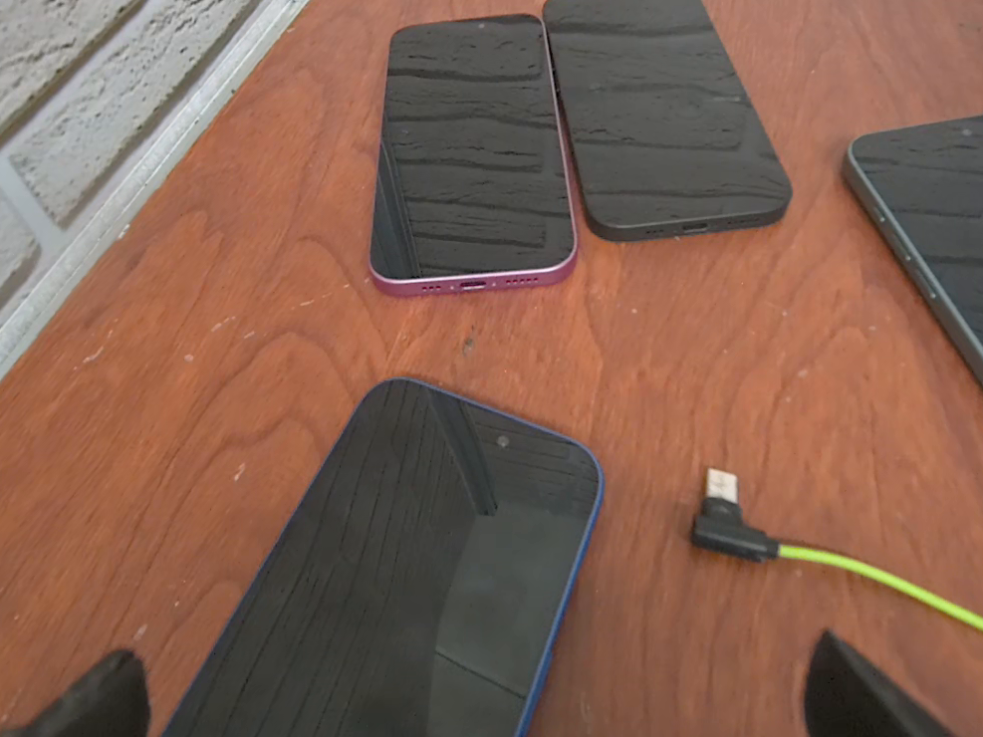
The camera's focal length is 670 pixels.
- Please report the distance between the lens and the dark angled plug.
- 164 mm.
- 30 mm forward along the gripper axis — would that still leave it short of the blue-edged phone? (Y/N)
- Y.
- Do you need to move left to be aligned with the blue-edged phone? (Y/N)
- Y.
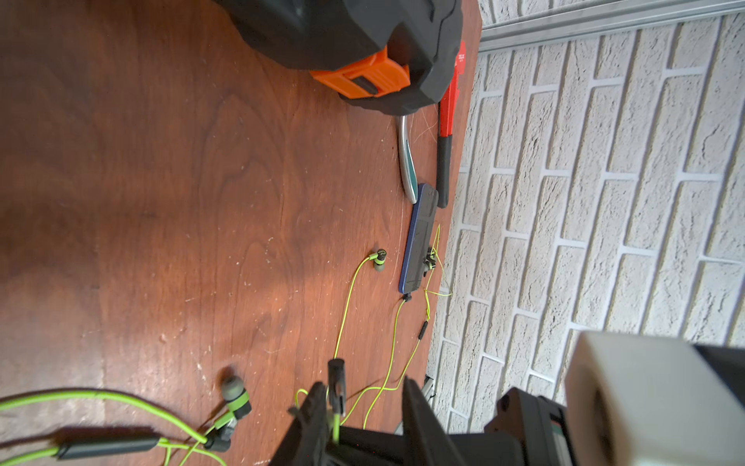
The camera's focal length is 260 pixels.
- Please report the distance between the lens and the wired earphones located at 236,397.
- 156 mm.
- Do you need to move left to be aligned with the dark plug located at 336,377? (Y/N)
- Y.
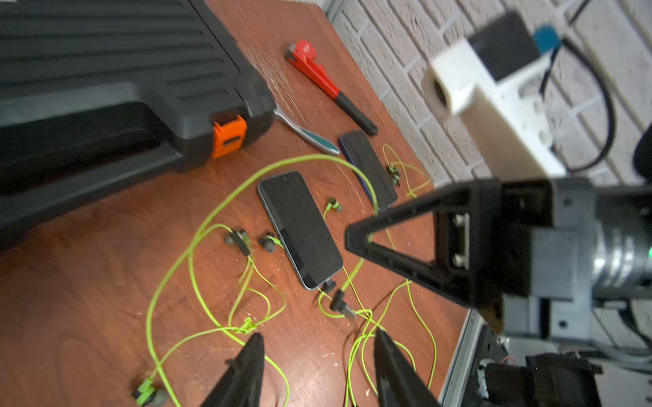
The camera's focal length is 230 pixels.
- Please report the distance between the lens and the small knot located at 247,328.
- 236 mm.
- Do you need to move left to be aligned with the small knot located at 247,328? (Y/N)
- Y.
